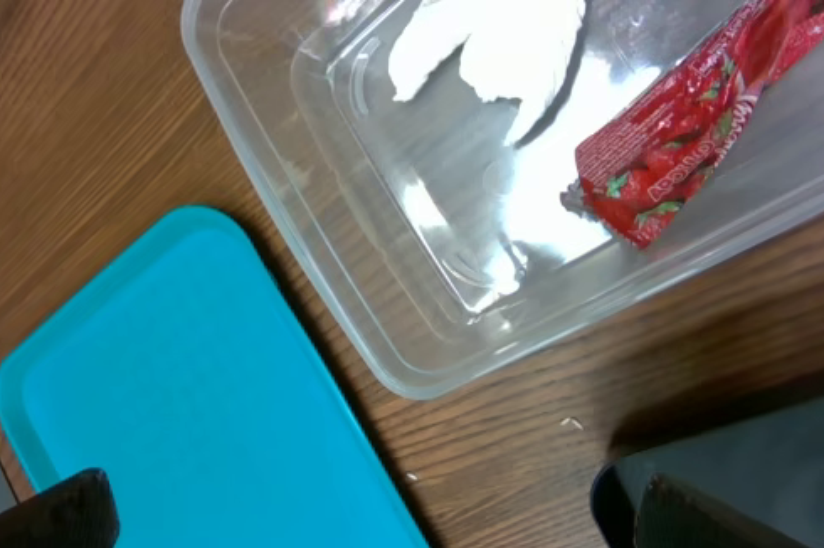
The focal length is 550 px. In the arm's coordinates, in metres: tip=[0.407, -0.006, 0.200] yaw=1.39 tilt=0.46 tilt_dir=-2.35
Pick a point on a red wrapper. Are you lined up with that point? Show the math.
Red wrapper: at (649, 158)
Going straight down, the gripper lands at: (489, 349)
Error right in the image: about 0.050 m
Error up in the image: about 0.069 m
Image right, in the arm's axes = (cos(yaw), sin(yaw)) = (cos(1.39), sin(1.39)) = (0.180, 0.984)
Image up, in the arm's axes = (-sin(yaw), cos(yaw)) = (-0.984, 0.180)
Move = error right * image right + error up * image up = 0.050 * (0.180, 0.984) + 0.069 * (-0.984, 0.180) = (-0.059, 0.062) m
Goal = tip + move = (0.407, -0.006) + (-0.059, 0.062) = (0.348, 0.056) m
Length of the move = sqrt((-0.059)^2 + 0.062^2) = 0.086 m
Lined up (within 0.02 m)? 0.086 >= 0.02, so no
